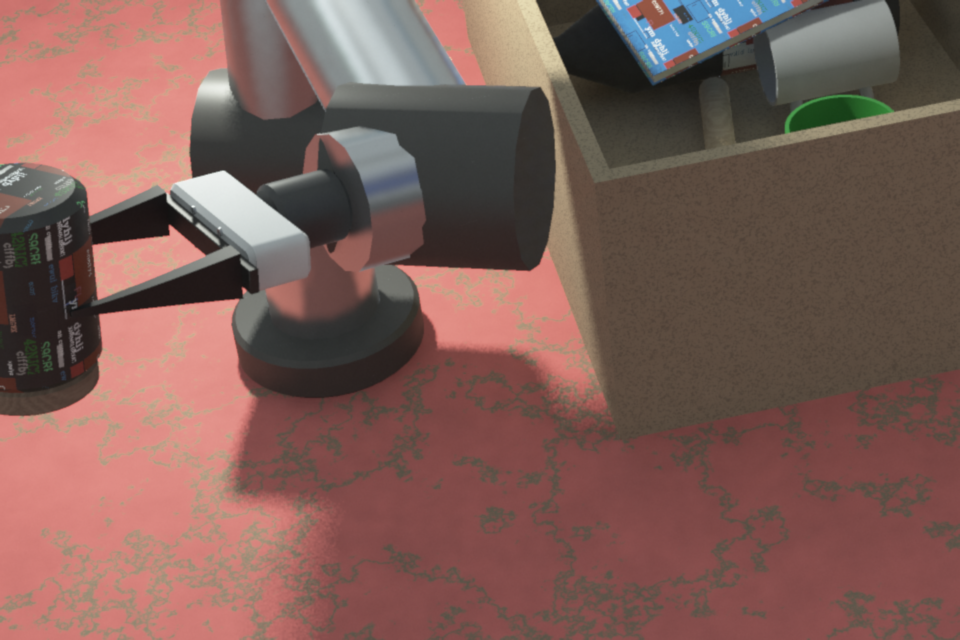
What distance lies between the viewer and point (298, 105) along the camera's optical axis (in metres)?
1.689

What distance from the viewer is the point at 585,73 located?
2053 mm

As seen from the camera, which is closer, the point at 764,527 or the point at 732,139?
the point at 764,527

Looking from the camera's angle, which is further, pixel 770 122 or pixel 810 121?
pixel 770 122

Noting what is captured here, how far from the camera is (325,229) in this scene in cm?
139.9

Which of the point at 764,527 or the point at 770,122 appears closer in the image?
the point at 764,527

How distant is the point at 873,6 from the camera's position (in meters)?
1.967

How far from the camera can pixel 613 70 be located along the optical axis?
80.33 inches

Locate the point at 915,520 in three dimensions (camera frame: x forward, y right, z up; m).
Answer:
(1.616, 0.291, -0.134)

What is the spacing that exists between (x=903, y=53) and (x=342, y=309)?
598 millimetres

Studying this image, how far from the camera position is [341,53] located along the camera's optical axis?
1483mm

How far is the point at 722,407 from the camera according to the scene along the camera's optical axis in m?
1.718

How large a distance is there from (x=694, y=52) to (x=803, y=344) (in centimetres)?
33.4

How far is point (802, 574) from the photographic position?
5.207 feet

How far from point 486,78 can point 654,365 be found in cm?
50.5

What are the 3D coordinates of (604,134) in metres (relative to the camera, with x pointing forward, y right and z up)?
(2.037, 0.105, 0.156)

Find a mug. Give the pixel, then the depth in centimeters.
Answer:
[828, 53], 195.2 centimeters

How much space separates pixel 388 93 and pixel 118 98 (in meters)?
0.799
